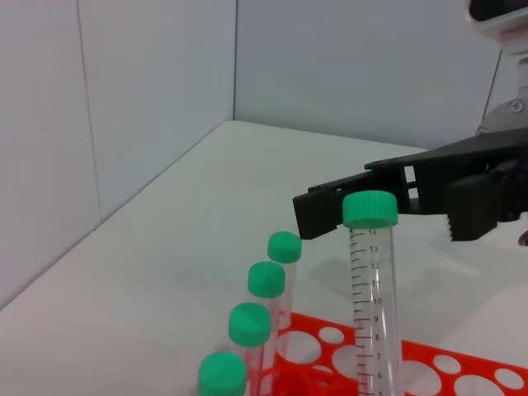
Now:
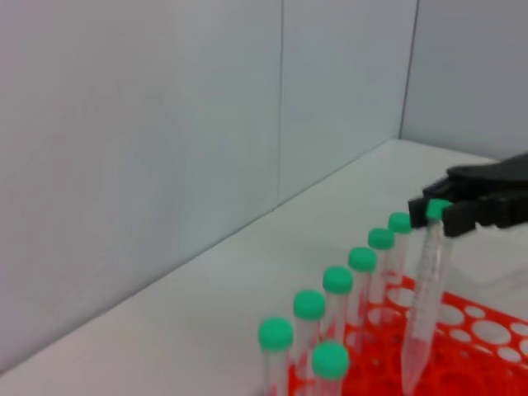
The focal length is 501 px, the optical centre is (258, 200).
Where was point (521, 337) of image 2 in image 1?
[453, 375]
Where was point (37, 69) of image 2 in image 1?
out of view
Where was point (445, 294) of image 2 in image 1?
[346, 327]
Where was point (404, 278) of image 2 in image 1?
[293, 316]
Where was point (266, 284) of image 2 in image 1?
[100, 351]
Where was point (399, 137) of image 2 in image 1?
[233, 118]
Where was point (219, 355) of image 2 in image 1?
out of view
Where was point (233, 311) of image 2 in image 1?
out of view
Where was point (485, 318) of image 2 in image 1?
[403, 354]
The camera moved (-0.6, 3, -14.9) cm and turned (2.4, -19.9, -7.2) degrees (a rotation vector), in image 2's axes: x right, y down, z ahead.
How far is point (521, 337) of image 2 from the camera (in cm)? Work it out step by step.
Same point in image 1: (453, 375)
Lens distortion: small
Corrected for the turn = (453, 375) rotated by (-2.4, 19.9, 7.2) degrees = (668, 484)
Parallax in x = 668 - 521 = 147 px
Pixels from centre = 668 - 258 = 410 px
Depth = (focal length · move right - pixels from centre · move ahead) / parallax = (501 · (-0.6) - 410 · (-14.9)) / 147 = (-300.6 - (-6109)) / 147 = 5808.4 / 147 = 39.5 cm
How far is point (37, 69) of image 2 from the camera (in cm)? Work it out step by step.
Same point in image 1: out of view, so can't triangulate
Estimated depth ≈ 37.2 cm
